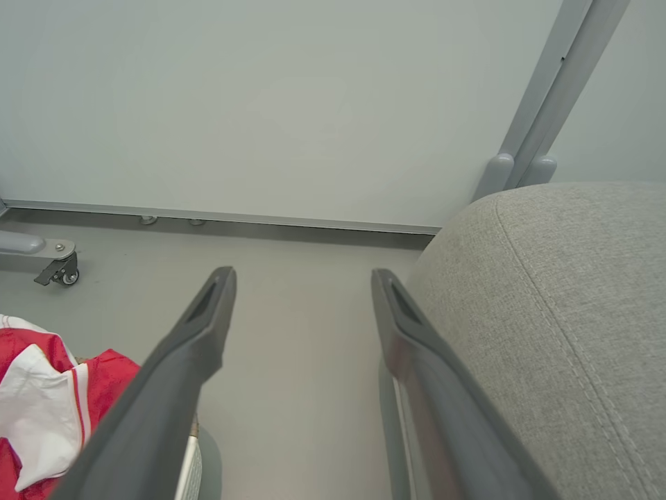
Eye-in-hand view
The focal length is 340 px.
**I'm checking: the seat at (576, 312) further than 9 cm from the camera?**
yes

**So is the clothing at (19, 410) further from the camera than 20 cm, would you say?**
yes

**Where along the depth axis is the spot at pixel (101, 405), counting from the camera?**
roughly 30.0 cm

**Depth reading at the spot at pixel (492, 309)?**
roughly 25.3 cm

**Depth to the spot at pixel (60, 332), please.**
roughly 50.4 cm

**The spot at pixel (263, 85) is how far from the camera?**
roughly 48.1 cm

